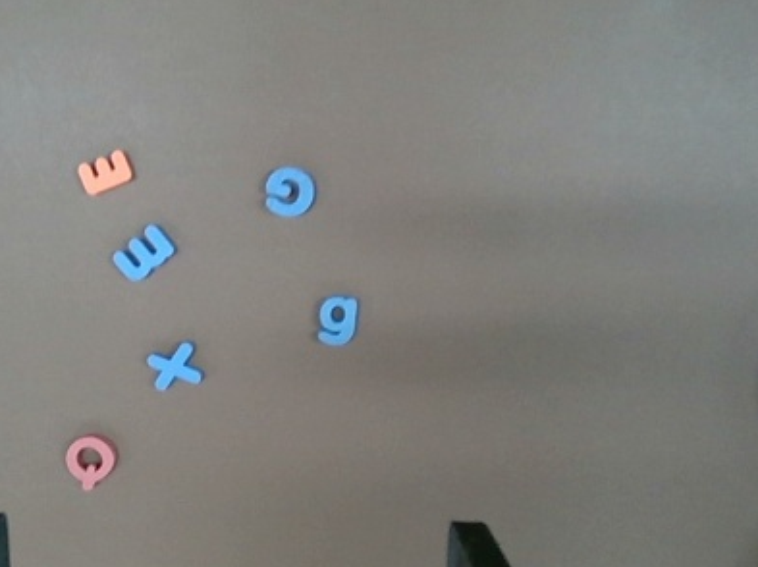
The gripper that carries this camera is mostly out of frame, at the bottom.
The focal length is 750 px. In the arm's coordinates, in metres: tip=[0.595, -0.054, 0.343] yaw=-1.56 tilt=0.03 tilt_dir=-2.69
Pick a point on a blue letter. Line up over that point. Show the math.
Blue letter: at (147, 255)
Where the gripper would land: (255, 308)
Offset right in the image ≈ -0.070 m
Offset up in the image ≈ 0.038 m
Image right, in the arm's axes = (cos(yaw), sin(yaw)) = (cos(-1.56), sin(-1.56)) = (0.011, -1.000)
Image up, in the arm's axes = (-sin(yaw), cos(yaw)) = (1.000, 0.011)
Move = offset right × image right + offset up × image up = -0.070 × (0.011, -1.000) + 0.038 × (1.000, 0.011) = (0.037, 0.070) m
Goal = tip + move = (0.595, -0.054) + (0.037, 0.070) = (0.632, 0.016) m
Distance to move = √(0.037² + 0.070²) = 0.079 m
Already lined up (within 0.02 m)? 0.079 ≥ 0.02, so no
